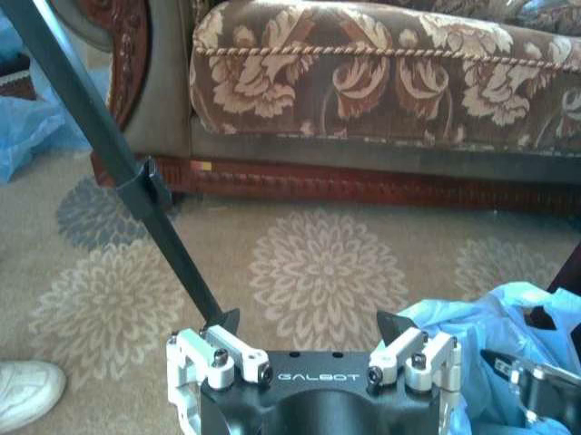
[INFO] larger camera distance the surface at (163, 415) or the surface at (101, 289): the surface at (101, 289)
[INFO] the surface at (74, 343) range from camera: 637 millimeters
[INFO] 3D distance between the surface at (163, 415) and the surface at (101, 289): 322 millimeters
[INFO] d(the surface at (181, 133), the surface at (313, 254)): 453 millimeters
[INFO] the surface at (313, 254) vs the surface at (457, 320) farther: the surface at (313, 254)
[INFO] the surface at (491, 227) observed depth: 1072 millimeters
